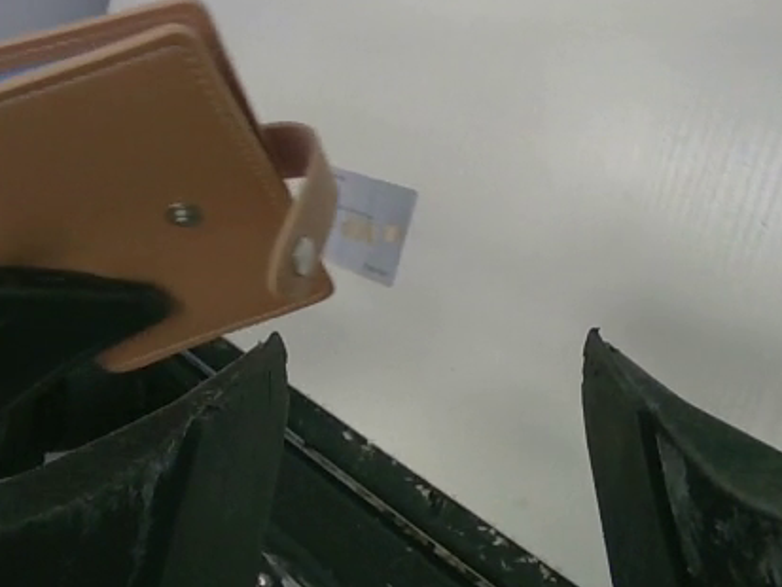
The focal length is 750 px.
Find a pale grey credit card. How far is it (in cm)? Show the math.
Pixel: (375, 209)
Edges: (352, 271), (376, 180)
Size in pixels = √((376 - 352)² + (271 - 180)²) = 94 px
Physical size ≈ 5.3 cm
Distance = focal length × physical size / size in pixels = 750 × 5.3 / 94 = 42.3 cm
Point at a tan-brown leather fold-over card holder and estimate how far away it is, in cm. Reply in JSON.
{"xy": [99, 144], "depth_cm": 16.8}
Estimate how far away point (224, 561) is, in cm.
10.8
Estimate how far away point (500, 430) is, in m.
0.345
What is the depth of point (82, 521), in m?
0.070
